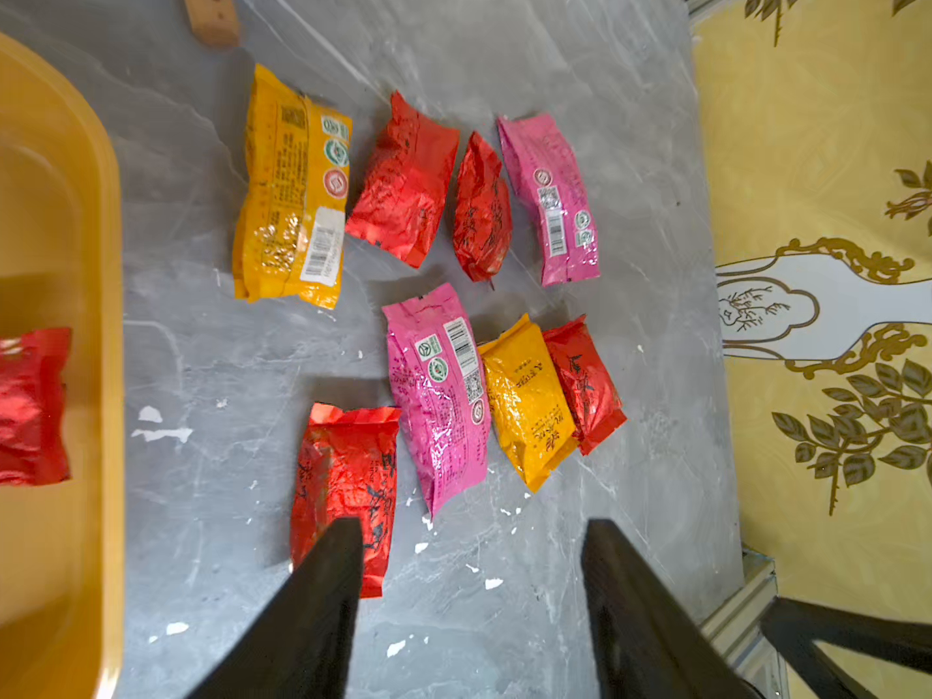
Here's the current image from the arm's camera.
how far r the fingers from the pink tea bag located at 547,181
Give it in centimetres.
The gap is 28.6 cm.
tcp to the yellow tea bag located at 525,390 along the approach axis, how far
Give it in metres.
0.182 m along the approach axis.
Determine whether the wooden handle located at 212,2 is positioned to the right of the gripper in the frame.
Nope.
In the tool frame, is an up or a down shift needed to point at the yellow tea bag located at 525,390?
Shift down.
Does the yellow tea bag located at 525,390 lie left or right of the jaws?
Right.
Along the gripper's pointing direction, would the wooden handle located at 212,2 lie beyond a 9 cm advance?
Yep.
